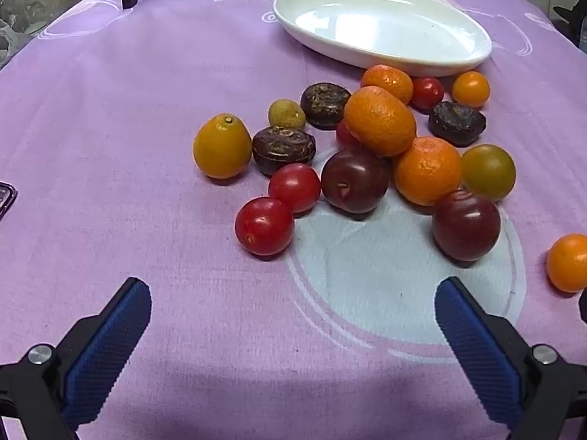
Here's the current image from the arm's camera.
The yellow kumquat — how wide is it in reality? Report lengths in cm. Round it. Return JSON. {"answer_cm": 4}
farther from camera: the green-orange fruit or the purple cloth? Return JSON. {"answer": "purple cloth"}
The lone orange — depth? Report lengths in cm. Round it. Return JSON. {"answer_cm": 15}
